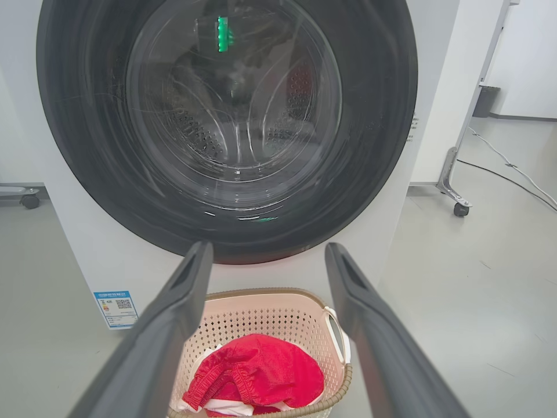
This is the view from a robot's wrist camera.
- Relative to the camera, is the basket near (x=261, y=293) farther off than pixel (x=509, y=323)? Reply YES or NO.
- NO
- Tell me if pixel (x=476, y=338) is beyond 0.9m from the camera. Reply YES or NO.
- NO
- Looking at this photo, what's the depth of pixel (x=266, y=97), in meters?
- Roughly 0.409m
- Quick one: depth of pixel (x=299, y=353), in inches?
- Roughly 18.4in
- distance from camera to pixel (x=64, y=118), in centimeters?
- Roughly 31.9cm
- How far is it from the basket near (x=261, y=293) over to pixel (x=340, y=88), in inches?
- Roughly 14.1in
